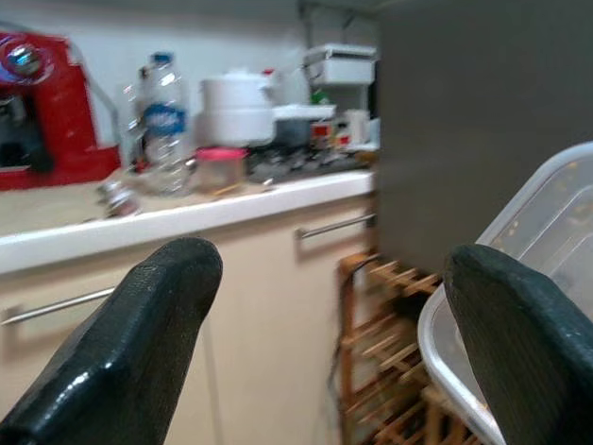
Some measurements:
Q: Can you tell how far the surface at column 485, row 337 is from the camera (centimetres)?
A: roughly 8.1 centimetres
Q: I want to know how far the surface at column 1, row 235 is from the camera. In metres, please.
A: roughly 0.457 metres
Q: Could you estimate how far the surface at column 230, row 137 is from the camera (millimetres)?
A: roughly 968 millimetres
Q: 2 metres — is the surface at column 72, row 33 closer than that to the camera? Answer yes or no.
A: yes
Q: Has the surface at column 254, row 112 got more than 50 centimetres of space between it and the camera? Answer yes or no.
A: yes
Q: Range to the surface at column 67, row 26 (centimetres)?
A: roughly 87.5 centimetres
